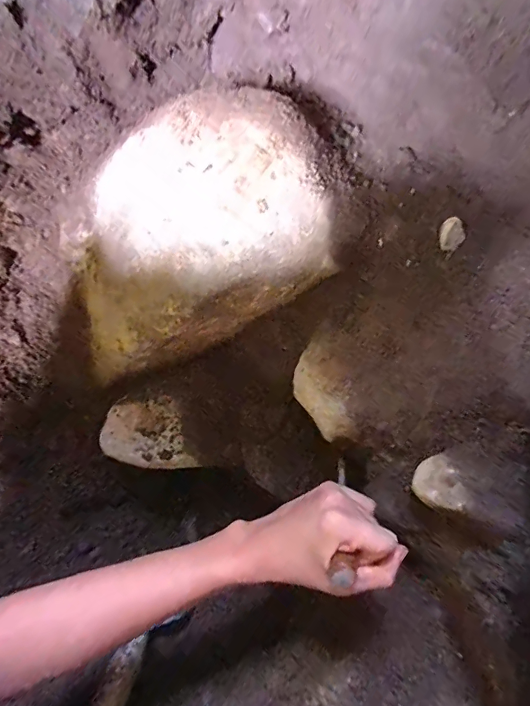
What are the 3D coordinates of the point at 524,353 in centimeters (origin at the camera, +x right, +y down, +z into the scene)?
(21.4, 0.1, 34.7)

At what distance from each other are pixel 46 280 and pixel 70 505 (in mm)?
293

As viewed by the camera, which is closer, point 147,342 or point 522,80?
point 522,80

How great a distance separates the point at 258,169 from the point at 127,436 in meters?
0.315

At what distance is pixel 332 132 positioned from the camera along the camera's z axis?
400mm

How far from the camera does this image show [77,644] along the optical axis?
309 mm

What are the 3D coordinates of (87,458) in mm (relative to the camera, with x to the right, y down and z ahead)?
(-234, 139, 554)

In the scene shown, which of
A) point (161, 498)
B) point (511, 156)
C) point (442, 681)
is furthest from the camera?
point (161, 498)

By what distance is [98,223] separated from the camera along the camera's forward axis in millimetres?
446

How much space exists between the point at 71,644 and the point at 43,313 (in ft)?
1.209

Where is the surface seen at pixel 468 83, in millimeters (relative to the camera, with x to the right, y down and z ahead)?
(169, -224, 349)

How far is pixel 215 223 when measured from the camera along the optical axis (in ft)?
1.119

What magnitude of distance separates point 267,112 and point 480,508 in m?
0.368

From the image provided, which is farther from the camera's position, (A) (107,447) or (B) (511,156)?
(A) (107,447)

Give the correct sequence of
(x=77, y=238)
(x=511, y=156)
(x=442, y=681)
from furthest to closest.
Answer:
(x=77, y=238), (x=442, y=681), (x=511, y=156)

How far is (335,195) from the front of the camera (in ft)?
1.243

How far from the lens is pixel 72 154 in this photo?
0.490 meters

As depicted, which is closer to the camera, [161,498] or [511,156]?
[511,156]

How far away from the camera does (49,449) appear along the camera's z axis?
53.3cm

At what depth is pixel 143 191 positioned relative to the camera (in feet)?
1.262

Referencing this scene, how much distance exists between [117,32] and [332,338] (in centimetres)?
34.4

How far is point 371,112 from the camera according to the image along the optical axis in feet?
1.366

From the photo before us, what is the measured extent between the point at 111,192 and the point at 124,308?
116 millimetres
